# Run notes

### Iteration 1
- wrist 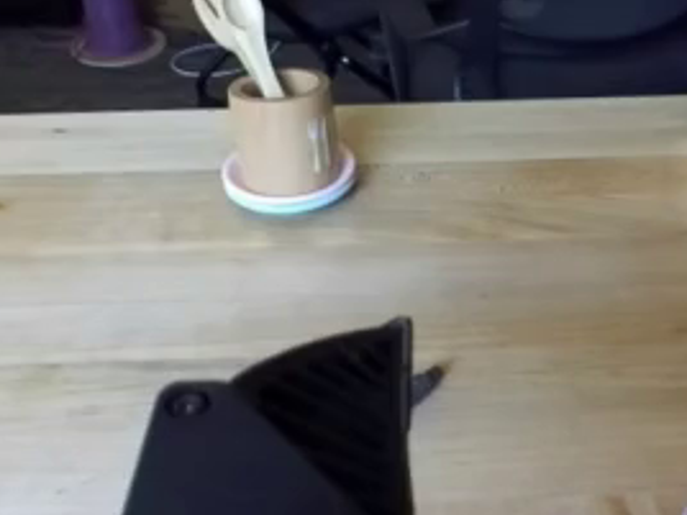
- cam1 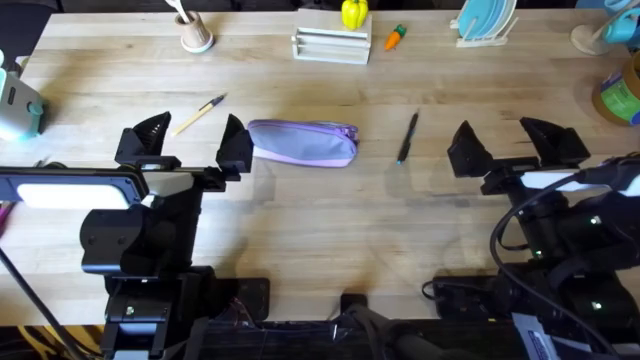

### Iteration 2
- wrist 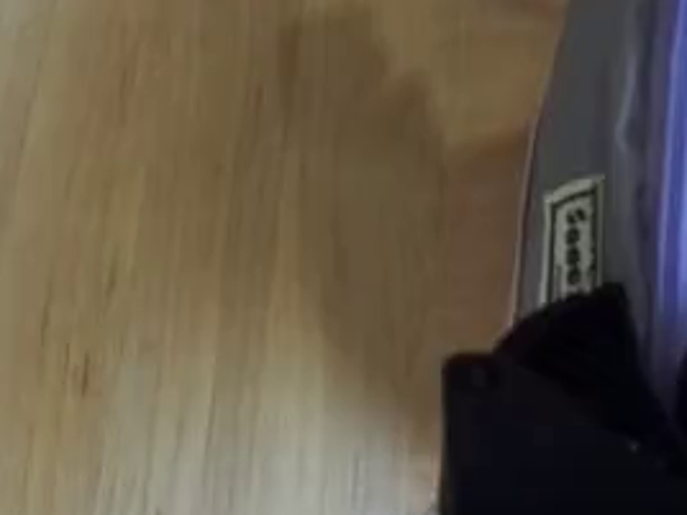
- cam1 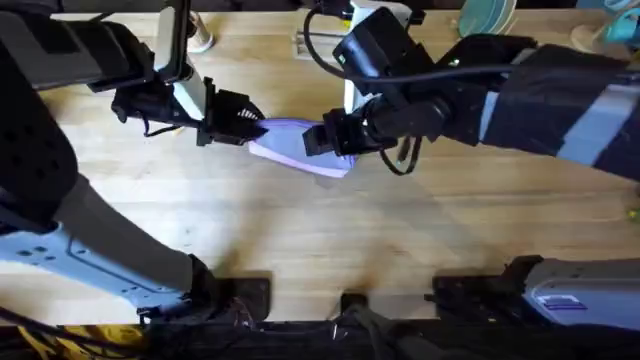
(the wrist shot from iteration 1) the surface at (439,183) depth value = 629 mm
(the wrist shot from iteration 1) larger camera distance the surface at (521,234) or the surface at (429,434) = The surface at (521,234)
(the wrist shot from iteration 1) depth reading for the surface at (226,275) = 561 mm
